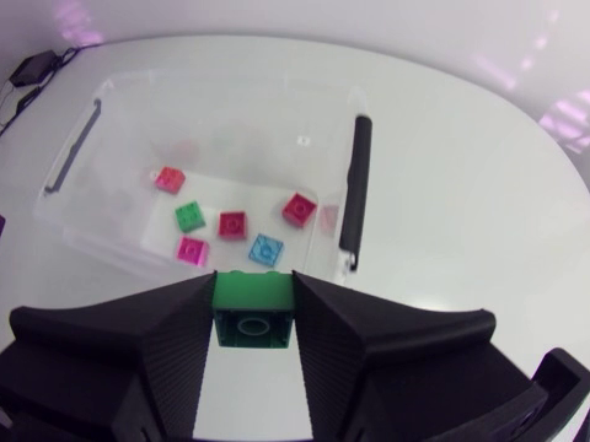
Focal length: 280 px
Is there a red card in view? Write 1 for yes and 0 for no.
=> 0
How far away from the viewer does the green duplo brick located at (252, 295) sit (meters)?
=> 0.110m
